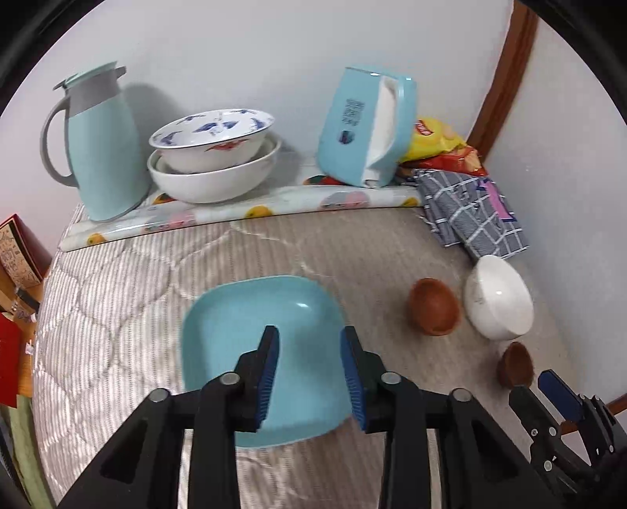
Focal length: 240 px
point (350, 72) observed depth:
26.5cm
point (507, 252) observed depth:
36.8cm
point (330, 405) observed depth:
18.3cm
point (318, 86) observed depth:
35.0cm
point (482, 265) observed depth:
26.5cm
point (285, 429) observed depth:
16.9cm
